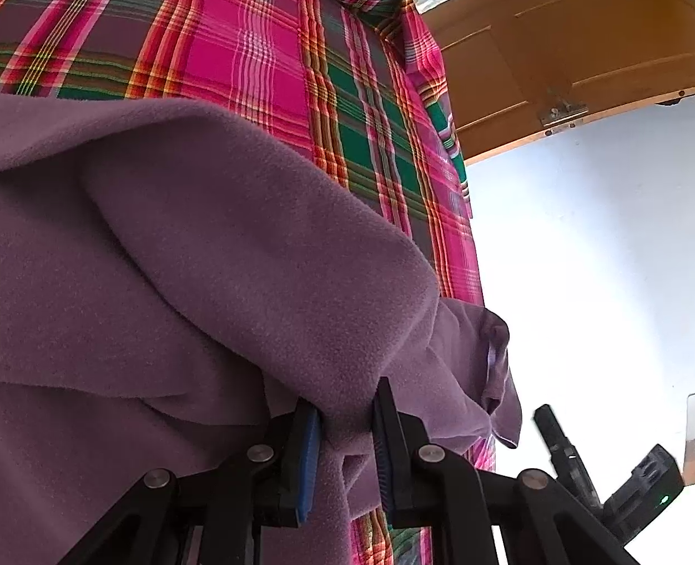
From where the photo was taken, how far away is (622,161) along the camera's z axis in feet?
3.043

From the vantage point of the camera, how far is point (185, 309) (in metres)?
0.109

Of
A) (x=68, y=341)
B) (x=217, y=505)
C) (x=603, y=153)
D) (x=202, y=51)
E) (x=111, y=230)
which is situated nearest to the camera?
(x=217, y=505)

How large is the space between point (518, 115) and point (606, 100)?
33.7 centimetres

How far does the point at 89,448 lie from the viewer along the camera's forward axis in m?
0.078

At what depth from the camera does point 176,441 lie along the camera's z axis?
10.3cm

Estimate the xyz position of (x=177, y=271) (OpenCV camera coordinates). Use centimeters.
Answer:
(-5.8, -0.4, 10.6)

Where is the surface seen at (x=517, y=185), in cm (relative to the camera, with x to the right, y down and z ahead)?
(71.0, -41.1, 126.2)

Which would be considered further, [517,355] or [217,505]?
[517,355]

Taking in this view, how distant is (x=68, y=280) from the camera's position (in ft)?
0.274

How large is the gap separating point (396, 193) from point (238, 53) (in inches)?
6.57

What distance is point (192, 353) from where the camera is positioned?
11.0 centimetres

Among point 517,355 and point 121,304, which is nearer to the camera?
point 121,304

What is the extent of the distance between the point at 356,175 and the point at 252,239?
0.138 meters

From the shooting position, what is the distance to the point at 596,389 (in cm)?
100.5

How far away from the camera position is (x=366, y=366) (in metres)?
0.114

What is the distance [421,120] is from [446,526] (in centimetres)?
38.4

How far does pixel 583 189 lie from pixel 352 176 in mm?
1262

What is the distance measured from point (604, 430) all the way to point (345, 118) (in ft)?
4.653

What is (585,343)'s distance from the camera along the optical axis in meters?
1.054

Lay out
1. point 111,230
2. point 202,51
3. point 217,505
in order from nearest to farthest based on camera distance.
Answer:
point 217,505 → point 111,230 → point 202,51

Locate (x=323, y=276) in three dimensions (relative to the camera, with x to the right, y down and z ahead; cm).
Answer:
(-0.9, -0.2, 12.5)

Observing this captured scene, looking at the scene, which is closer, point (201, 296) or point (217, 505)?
point (217, 505)
